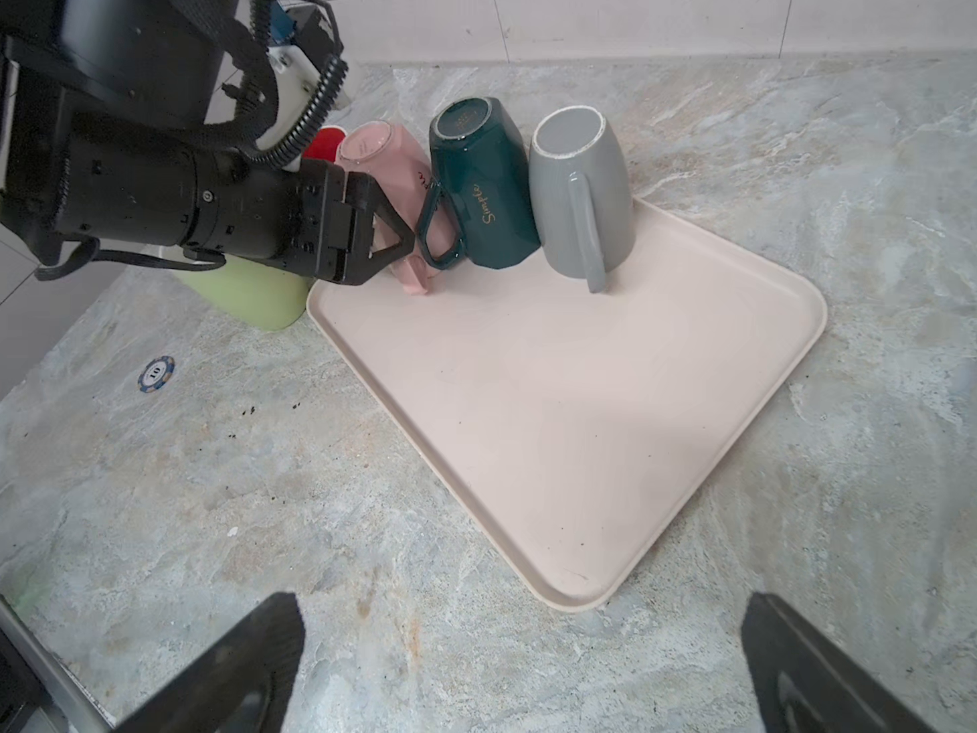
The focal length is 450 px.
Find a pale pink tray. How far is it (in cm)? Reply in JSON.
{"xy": [571, 402], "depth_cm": 33.1}
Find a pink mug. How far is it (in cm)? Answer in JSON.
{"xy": [379, 151], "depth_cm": 35.2}
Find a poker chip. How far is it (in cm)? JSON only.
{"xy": [156, 374], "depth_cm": 47.3}
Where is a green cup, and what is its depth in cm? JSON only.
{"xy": [477, 145], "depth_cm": 32.9}
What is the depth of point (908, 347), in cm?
29.0
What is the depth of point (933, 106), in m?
0.38
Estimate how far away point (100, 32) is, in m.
0.18
